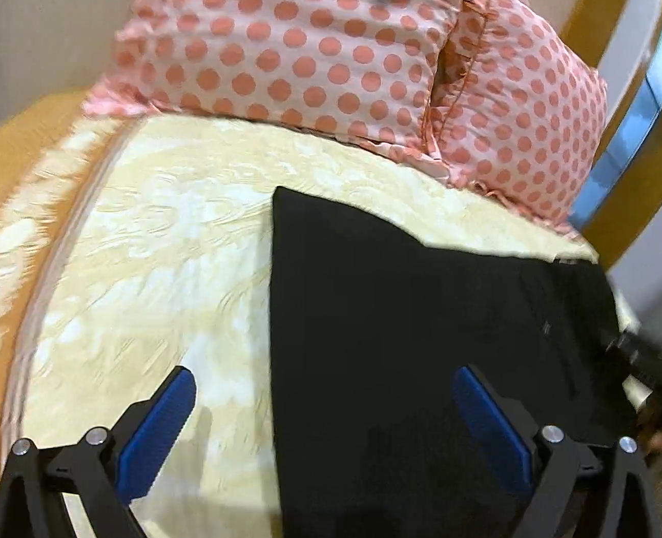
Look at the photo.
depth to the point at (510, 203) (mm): 506
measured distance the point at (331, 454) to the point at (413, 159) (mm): 394
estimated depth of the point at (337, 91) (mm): 356
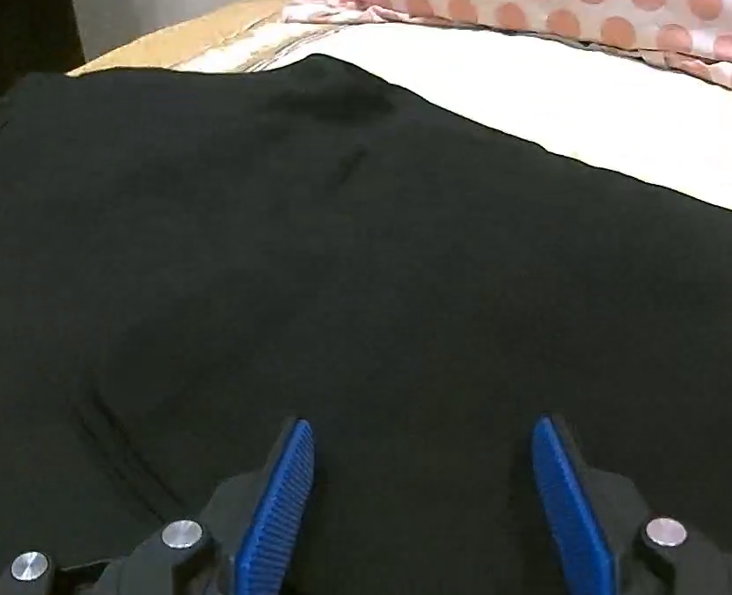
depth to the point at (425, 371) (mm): 138
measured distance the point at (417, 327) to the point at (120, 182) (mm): 155
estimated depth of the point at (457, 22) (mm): 425
